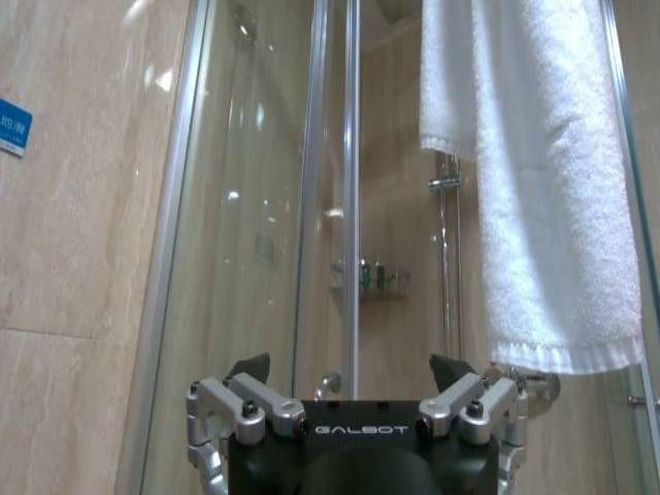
### Find the distance between the surface at (518, 282) and the surface at (327, 114). I need it in mm. Just the number.
354

### how far apart the surface at (334, 87) and the surface at (151, 378)
I need it in mm. Just the number.
531

### Estimate the distance between the camera and the surface at (518, 282). I need it in mm. Just the number.
336

### Work out which of the surface at (187, 268) and the surface at (334, 87) is closer to the camera.
surface at (334, 87)

### closer to camera: the surface at (157, 54) or the surface at (151, 378)?
surface at (151, 378)

### In three-dimensional space, how far apart are the surface at (157, 54) and the surface at (187, 268) (mm)? Just the number.
378

### The surface at (327, 114) or the surface at (604, 383), farther from camera?
surface at (604, 383)

